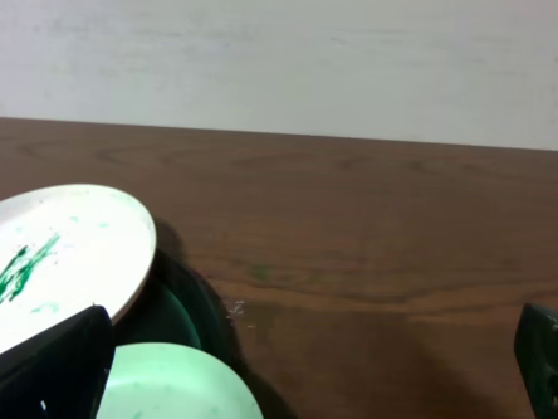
Question: How long is a straight line from the fingertips to the scribbled back plate @ <27, 263>? In cm, please. Leave out the unit.
Answer: 32.5

